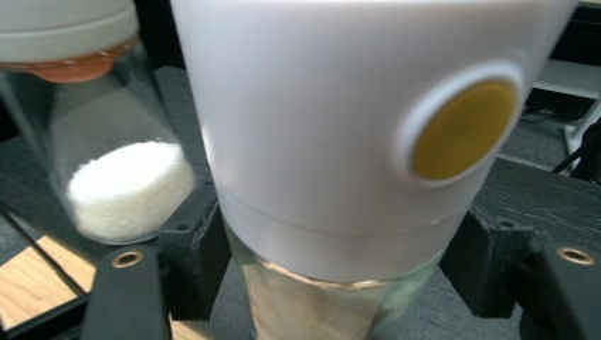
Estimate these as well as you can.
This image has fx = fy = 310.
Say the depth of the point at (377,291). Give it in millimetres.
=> about 67mm
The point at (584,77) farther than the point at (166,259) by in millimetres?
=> about 1414mm
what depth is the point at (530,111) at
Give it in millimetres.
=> about 1869mm
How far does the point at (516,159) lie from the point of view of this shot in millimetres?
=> about 1561mm
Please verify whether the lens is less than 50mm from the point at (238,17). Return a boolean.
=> true
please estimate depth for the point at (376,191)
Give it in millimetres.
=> about 48mm
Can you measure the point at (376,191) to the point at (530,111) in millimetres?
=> about 2325mm
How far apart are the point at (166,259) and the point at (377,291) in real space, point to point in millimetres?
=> about 47mm
